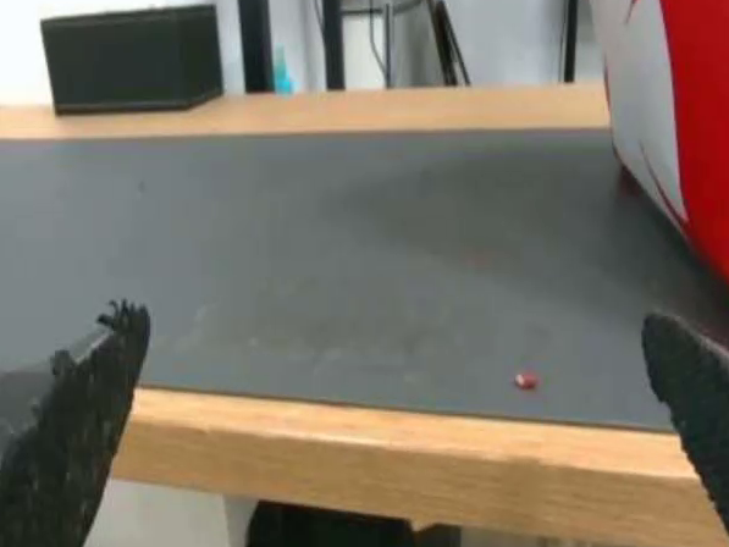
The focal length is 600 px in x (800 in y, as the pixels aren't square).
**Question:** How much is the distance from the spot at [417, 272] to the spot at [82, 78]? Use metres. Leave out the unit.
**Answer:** 0.662

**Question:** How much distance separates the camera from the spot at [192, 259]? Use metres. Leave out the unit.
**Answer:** 0.356

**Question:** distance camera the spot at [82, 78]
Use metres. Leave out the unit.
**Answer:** 0.803

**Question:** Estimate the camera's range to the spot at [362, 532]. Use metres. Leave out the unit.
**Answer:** 1.220

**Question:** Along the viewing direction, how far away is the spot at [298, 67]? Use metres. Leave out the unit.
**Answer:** 1.472

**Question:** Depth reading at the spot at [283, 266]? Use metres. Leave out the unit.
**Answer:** 0.338

